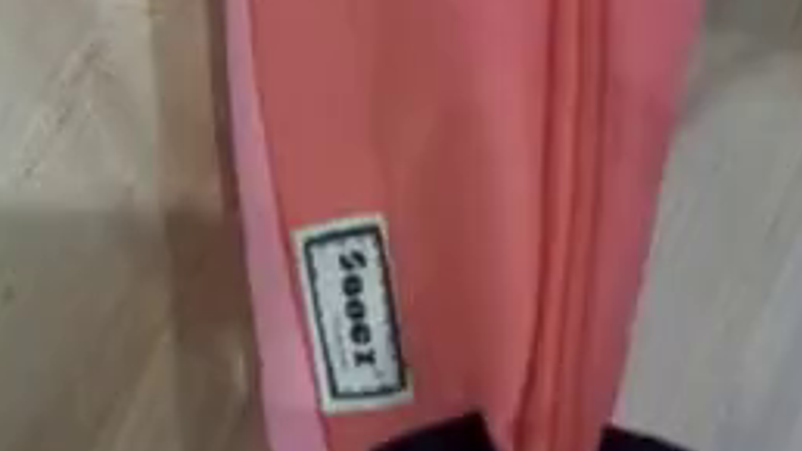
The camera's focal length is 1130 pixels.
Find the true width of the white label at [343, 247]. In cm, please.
1.6 centimetres

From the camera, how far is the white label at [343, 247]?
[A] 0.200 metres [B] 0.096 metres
A

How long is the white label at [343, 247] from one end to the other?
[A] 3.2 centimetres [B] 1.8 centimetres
A

